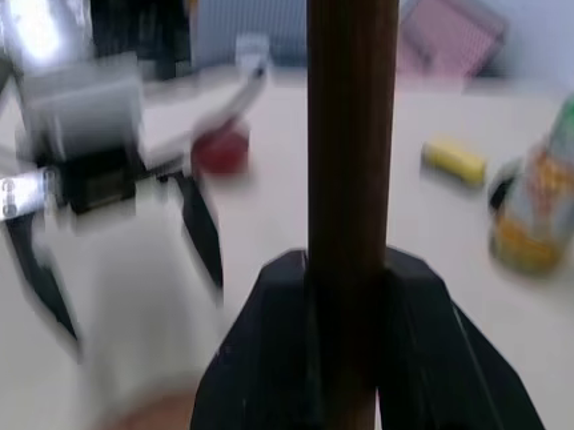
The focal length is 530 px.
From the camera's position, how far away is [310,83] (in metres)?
0.074

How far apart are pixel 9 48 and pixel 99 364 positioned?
7.75 inches

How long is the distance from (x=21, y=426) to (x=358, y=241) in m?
0.299

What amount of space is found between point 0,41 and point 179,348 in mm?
214

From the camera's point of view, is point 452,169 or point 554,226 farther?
point 452,169

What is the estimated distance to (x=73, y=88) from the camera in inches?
9.73

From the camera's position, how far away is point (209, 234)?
31.9cm

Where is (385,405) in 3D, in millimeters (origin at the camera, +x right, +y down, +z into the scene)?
(15, 29, 79)

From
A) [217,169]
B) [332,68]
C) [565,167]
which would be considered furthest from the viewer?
[217,169]

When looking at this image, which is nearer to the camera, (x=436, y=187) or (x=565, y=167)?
(x=565, y=167)

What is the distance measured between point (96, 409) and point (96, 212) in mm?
121

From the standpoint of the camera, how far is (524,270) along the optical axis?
0.454 m

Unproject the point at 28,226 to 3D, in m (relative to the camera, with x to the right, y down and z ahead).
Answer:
(-0.131, 0.006, 0.267)

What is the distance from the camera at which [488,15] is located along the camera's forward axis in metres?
1.017

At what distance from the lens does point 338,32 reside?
0.070 metres

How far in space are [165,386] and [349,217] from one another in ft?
0.948

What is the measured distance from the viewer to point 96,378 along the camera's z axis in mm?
330

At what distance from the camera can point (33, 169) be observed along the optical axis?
28.1 centimetres

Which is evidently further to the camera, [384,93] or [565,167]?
[565,167]

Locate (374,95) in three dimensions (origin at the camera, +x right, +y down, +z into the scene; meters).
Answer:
(0.012, -0.017, 0.073)

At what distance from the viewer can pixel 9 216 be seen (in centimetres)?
26.1

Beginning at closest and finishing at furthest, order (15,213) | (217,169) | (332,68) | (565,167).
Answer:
1. (332,68)
2. (15,213)
3. (565,167)
4. (217,169)
